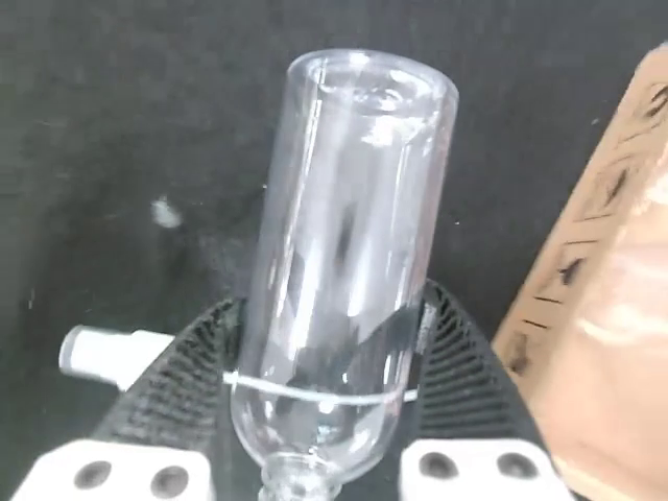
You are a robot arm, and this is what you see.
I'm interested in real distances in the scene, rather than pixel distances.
<question>Could you work out the distance between the spot at pixel column 73, row 286 and the spot at pixel column 589, row 340?</question>
<answer>roughly 19.7cm</answer>
<question>quick check: the spot at pixel column 495, row 122 or the spot at pixel column 272, row 395 closer to cam?</question>
<answer>The spot at pixel column 272, row 395 is the nearer one.</answer>
<question>which of the spot at pixel column 160, row 251 and the spot at pixel column 314, row 165 does the camera see from farther away</question>
<answer>I'd go with the spot at pixel column 160, row 251.</answer>
<question>Distance of the spot at pixel column 73, row 286 from the lens?</question>
<answer>It's about 18.5cm away.</answer>
